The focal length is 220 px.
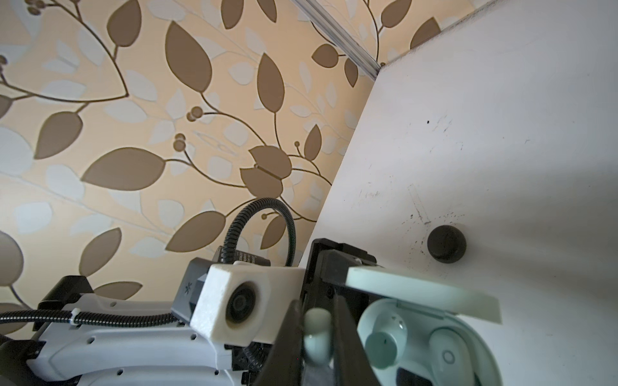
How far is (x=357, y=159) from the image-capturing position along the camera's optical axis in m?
0.605

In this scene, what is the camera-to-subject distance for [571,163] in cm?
23.8

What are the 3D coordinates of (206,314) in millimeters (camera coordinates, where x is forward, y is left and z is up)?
(107, 55, -59)

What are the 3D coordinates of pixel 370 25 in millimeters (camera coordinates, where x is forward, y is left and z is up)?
(641, -157, 447)

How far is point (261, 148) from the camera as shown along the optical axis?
635mm

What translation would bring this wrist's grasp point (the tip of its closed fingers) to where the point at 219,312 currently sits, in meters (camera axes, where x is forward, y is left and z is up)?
(0.011, 0.046, -0.007)

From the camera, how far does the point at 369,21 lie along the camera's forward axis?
63.1cm

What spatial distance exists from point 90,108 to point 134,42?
16.8 centimetres

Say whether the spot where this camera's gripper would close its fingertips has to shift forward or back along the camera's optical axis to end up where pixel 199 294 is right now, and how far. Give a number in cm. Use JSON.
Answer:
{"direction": "forward", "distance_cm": 1.9}

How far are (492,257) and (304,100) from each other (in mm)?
596

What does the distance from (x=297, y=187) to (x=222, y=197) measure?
222 mm

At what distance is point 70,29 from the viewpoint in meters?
0.448

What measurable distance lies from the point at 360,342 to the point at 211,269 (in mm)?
85

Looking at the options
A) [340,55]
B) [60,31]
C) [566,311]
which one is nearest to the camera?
[566,311]

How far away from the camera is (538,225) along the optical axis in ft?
0.786

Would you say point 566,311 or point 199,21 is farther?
point 199,21

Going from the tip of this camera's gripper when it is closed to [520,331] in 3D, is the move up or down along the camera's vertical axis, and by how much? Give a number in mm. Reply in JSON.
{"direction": "down", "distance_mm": 86}

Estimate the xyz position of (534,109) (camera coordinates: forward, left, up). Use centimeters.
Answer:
(29.1, -29.2, 9.8)

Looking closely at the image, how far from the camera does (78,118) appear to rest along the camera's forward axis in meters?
0.463

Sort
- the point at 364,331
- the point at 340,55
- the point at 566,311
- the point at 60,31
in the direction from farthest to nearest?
the point at 340,55, the point at 60,31, the point at 566,311, the point at 364,331

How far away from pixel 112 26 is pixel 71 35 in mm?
74

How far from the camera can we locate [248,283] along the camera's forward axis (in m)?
0.119

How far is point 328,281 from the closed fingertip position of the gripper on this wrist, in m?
0.058

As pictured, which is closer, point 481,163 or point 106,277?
point 481,163

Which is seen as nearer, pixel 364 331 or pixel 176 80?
pixel 364 331

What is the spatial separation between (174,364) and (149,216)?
389 mm

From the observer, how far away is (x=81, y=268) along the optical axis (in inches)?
18.92
